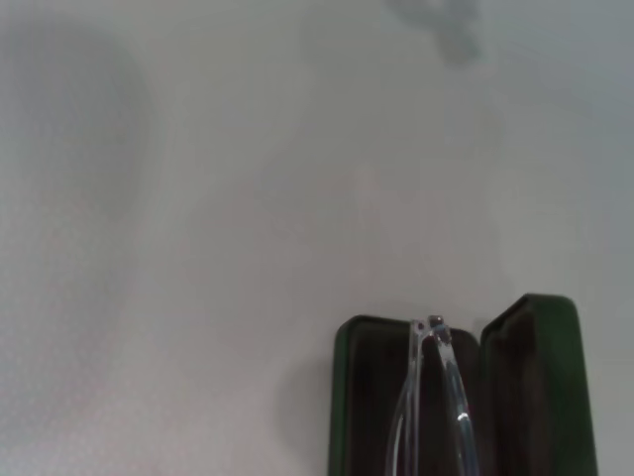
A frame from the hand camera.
pixel <85, 49> range from camera ... 10.4in
depth of pixel <515, 148> ... 13.3in
distance from pixel <85, 49> to pixel <153, 215> ... 3.3in
depth of pixel <443, 32> ... 13.9in
sensor-to-pixel <521, 148> distance ... 13.4in
pixel <168, 352> depth (from camera) ... 9.0in
pixel <548, 74> camera range ... 14.7in
